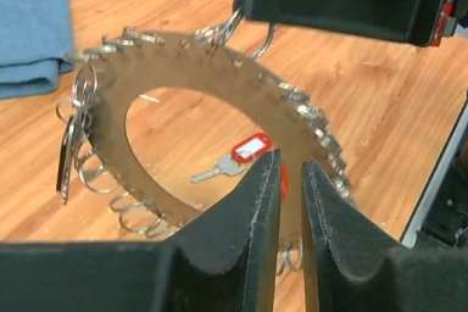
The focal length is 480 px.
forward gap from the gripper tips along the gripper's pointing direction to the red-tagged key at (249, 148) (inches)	8
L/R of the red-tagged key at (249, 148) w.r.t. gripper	left
